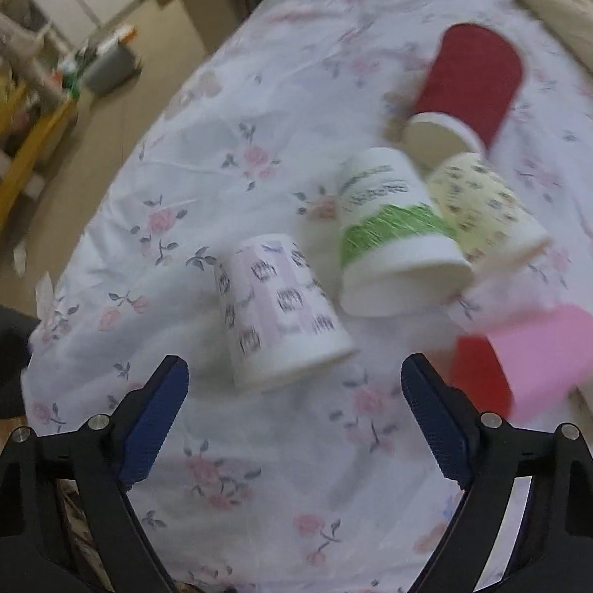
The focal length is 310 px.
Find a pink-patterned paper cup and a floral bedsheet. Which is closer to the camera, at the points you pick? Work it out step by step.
Pink-patterned paper cup: at (281, 310), depth ≈ 13.9 cm
Floral bedsheet: at (256, 519), depth ≈ 16.1 cm
Depths: 13.9 < 16.1
Answer: pink-patterned paper cup
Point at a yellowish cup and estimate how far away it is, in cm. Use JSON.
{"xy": [487, 207], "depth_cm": 14.0}
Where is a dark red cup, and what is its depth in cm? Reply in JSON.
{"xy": [473, 78], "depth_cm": 16.2}
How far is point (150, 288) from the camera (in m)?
0.208
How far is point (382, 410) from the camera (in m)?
0.178
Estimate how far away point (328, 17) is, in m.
0.266
